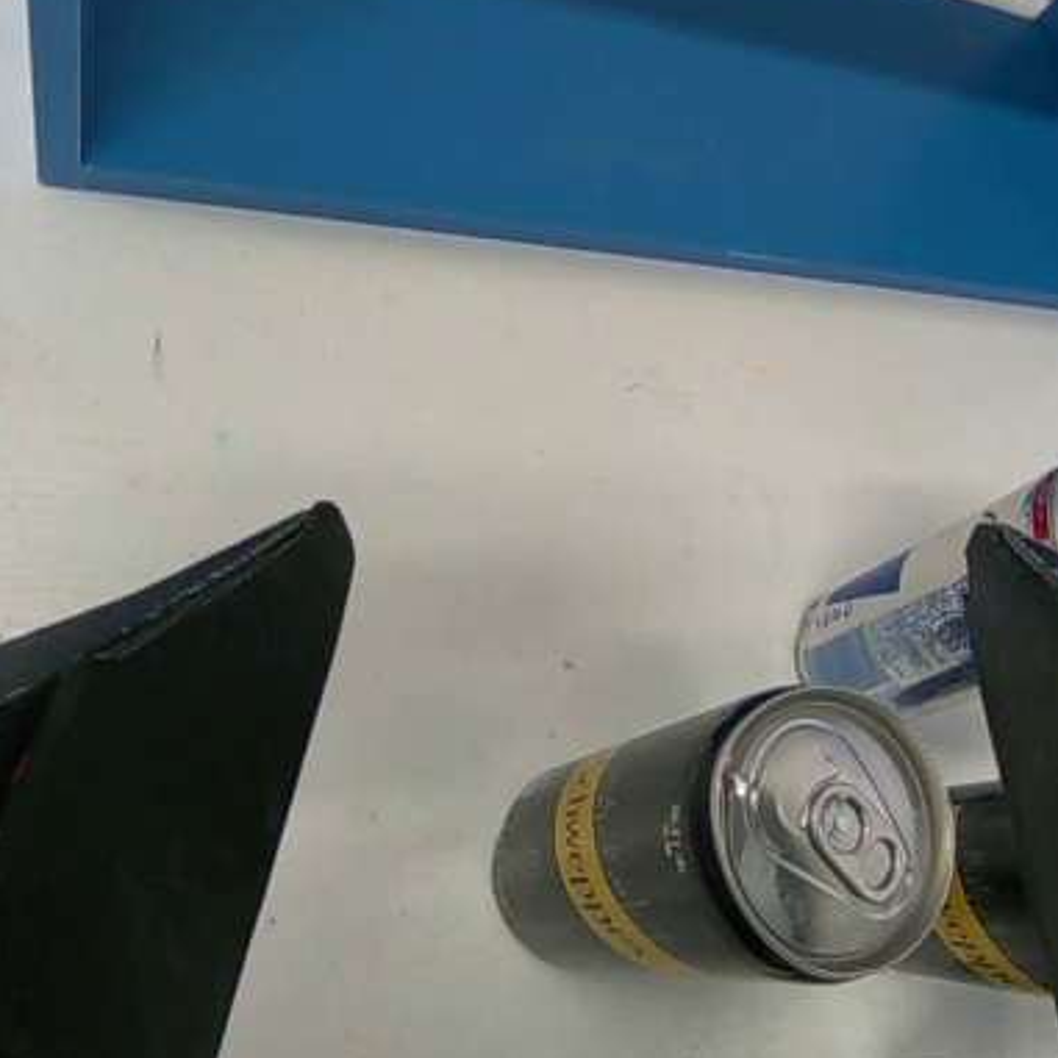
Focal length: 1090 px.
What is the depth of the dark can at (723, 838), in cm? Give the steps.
Actual size ≈ 5.3 cm
Edge pixels: (716, 973), (731, 704)
Size in pixels = √((731 - 716)² + (973 - 704)²) = 269 px
Depth = focal length · actual size / size in pixels = 1090 · 5.3 / 269 = 21.5 cm
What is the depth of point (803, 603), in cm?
40.6
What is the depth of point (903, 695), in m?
0.36
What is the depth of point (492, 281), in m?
0.41
